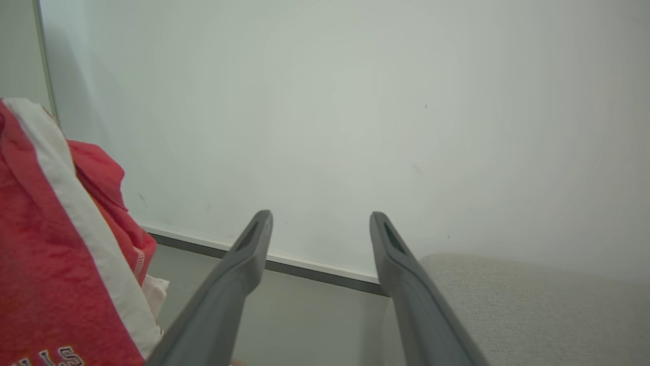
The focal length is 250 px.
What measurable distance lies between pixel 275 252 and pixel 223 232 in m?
0.20

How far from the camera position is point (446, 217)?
70.4 centimetres

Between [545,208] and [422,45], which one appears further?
[545,208]

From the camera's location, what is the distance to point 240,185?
2.595 ft

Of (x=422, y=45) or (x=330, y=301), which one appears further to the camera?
(x=330, y=301)

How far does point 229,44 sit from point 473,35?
1.961 ft

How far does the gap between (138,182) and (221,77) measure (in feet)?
1.63

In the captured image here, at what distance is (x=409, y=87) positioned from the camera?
1.989ft

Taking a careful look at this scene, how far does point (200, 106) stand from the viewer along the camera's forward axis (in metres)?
0.72

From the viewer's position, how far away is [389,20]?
0.56m

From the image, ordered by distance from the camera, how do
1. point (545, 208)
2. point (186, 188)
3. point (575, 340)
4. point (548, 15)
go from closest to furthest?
point (575, 340) < point (548, 15) < point (545, 208) < point (186, 188)

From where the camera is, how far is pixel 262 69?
0.66 metres

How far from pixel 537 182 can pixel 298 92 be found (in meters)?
0.67

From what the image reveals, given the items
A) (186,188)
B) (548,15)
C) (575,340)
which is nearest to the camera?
(575,340)

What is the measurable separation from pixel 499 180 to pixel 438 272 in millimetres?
377

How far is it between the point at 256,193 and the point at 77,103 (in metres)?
0.69

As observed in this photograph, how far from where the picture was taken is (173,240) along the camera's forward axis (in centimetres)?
91.3

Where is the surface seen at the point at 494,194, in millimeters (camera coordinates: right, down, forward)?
(455, -20, 656)

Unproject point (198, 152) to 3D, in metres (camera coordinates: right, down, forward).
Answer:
(-0.398, -0.154, 0.778)

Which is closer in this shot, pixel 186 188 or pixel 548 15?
pixel 548 15

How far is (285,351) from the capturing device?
0.62 m

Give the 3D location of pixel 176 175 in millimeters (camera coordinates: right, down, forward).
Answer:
(-494, -89, 823)

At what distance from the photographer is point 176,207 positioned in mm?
870
